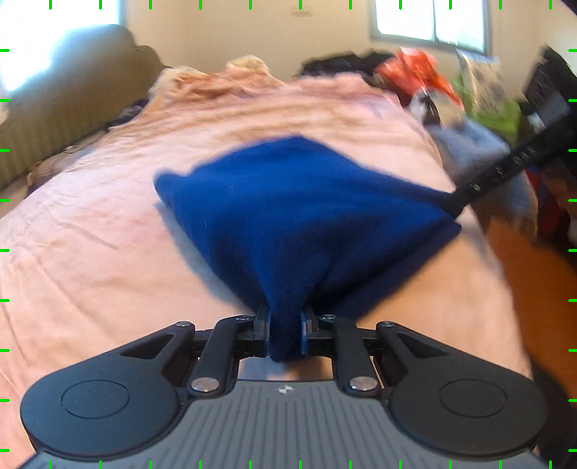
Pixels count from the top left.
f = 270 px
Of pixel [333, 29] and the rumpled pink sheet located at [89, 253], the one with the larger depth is pixel [333, 29].
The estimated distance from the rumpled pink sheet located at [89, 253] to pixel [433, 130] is 68.4 cm.
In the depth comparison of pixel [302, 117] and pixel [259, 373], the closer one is pixel [259, 373].
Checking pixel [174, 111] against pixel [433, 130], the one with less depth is pixel [433, 130].
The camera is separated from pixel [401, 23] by 154.9 cm.
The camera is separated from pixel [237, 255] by 16.1 cm.
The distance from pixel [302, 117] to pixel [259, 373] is 56.6 cm.
